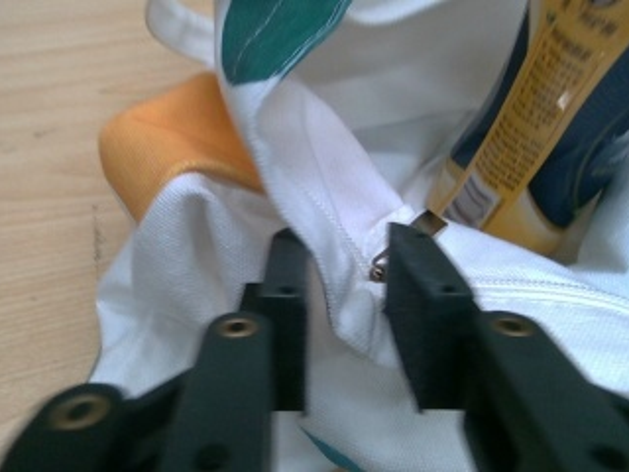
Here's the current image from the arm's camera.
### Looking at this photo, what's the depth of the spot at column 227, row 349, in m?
0.065 m.

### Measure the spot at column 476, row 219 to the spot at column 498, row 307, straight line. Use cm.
8.3 cm.

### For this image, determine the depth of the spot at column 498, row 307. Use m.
0.093 m.

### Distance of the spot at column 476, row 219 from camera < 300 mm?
Yes.

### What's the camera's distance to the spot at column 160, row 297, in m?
0.111 m.

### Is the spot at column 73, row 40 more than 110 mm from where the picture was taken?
Yes.

